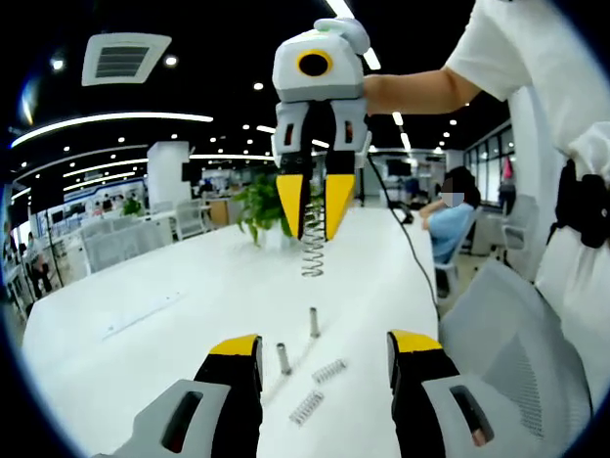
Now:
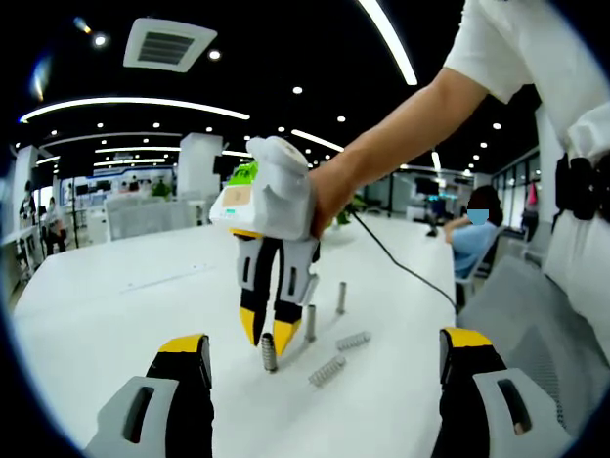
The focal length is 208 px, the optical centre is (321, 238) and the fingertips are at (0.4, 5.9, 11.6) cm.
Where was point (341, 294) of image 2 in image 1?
[312, 319]
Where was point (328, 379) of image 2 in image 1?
[308, 415]
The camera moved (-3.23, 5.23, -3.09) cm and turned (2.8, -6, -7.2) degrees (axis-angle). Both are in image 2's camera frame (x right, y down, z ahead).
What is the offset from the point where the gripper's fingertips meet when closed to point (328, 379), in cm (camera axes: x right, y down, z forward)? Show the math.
Same point in image 1: (308, 415)
Lens distortion: too large to triangulate
Estimated depth ~ 20.6 cm
Right of the camera ~ 0.9 cm
Down from the camera ~ 16.7 cm
Offset = (right, down, depth) - fingertips = (0.9, 16.7, 20.6) - (0.4, 5.9, 11.6) = (0.5, 10.8, 9.0) cm
Would closing now pinch that exact spot? no
